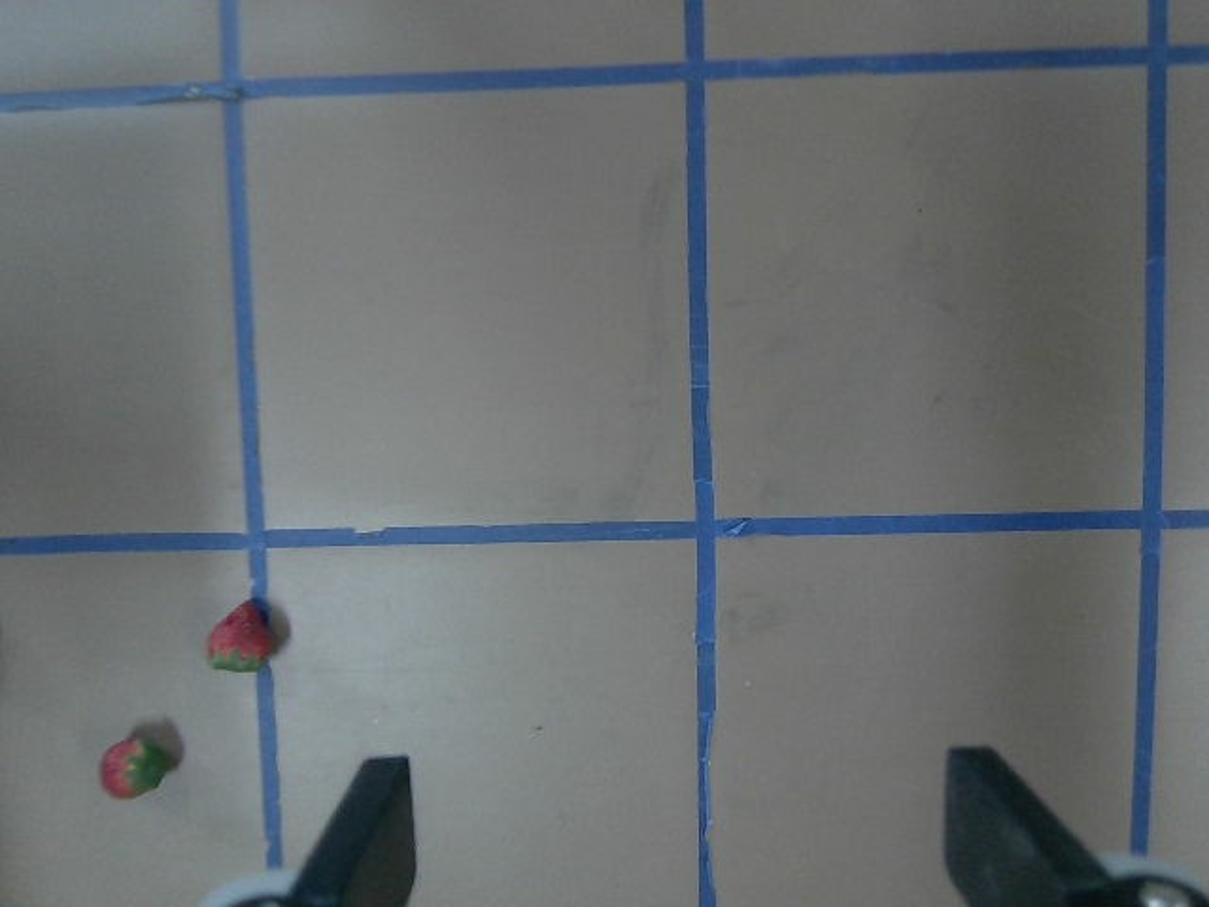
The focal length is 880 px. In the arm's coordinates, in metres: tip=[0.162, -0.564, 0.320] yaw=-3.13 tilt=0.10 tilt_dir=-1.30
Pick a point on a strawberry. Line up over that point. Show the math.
Strawberry: pixel (240, 643)
Going straight down, the gripper lands at: (652, 558)
Offset right in the image ≈ -0.213 m
Offset up in the image ≈ -0.036 m
Image right, in the arm's axes = (cos(yaw), sin(yaw)) = (cos(-3.13), sin(-3.13)) = (-1.000, -0.012)
Image up, in the arm's axes = (-sin(yaw), cos(yaw)) = (0.012, -1.000)
Move = offset right × image right + offset up × image up = -0.213 × (-1.000, -0.012) + (-0.036) × (0.012, -1.000) = (0.213, 0.039) m
New position = tip + move = (0.162, -0.564) + (0.213, 0.039) = (0.375, -0.525) m
Distance to move = √(0.213² + 0.039²) = 0.217 m
Already lined up (within 0.02 m)? 0.217 ≥ 0.02, so no
